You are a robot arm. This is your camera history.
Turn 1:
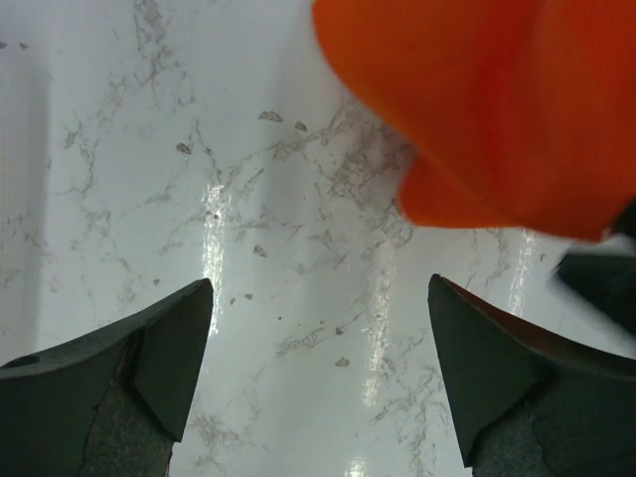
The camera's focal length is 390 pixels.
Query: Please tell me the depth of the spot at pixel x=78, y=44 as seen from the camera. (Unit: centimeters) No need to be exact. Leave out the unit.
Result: 24
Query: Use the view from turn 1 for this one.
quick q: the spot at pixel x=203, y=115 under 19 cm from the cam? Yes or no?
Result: No.
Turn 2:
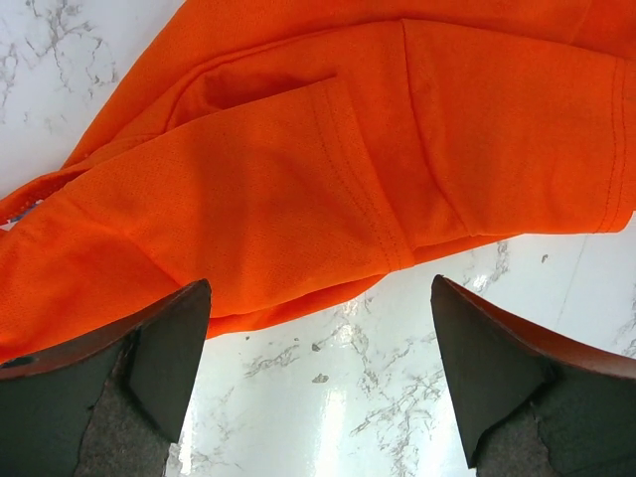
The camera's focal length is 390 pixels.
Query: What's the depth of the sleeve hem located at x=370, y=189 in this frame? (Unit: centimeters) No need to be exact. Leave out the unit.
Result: 19
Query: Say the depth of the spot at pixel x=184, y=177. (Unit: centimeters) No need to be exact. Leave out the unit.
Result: 18
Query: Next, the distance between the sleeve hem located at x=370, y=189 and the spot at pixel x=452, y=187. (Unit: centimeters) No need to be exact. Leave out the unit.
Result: 5
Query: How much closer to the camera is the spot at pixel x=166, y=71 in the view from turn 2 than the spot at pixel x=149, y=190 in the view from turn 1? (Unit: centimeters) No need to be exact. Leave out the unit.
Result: 8
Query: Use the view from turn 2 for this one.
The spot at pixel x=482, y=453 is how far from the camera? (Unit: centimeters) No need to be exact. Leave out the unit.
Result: 10
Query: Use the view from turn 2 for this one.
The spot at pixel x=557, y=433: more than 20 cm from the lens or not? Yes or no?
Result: No.
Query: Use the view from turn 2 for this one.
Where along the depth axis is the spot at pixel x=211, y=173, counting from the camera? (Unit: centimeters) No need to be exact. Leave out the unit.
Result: 18
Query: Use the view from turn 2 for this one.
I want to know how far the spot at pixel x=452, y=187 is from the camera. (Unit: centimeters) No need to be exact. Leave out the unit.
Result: 20
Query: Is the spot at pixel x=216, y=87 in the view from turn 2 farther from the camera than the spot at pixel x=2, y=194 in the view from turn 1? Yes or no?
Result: No.
